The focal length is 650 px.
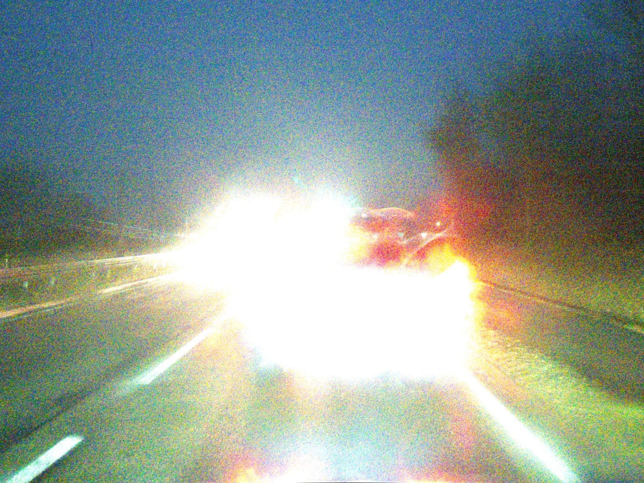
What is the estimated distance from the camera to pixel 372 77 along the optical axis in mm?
5664

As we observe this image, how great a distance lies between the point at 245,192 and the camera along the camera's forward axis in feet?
19.4

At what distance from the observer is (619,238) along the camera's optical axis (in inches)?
764

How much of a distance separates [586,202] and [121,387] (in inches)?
773

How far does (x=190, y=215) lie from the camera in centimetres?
3146

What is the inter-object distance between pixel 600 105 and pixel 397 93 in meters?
18.6

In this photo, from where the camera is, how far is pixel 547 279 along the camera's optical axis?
2102cm

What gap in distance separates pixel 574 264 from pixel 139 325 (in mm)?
14918

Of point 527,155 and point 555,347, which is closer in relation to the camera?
point 555,347

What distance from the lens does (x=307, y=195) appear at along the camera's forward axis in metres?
5.89

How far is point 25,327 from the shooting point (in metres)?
10.6

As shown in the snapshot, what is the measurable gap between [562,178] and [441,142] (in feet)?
56.0

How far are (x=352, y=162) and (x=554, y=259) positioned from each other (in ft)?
62.1

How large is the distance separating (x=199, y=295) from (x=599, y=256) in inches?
476

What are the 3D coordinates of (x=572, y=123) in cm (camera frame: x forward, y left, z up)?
(2328, -909, 409)

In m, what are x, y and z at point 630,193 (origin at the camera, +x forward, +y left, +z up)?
(18.64, -9.00, 1.33)

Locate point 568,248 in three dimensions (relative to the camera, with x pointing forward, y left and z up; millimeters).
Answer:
(22929, -8822, -245)

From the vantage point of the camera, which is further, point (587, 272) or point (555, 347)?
point (587, 272)

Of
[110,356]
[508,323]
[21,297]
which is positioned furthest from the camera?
[21,297]

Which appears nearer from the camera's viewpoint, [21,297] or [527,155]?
[21,297]

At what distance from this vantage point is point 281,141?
224 inches

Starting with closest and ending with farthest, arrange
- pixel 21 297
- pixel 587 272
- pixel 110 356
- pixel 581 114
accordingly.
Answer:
pixel 110 356 < pixel 21 297 < pixel 587 272 < pixel 581 114

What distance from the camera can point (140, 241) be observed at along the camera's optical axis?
52597 mm
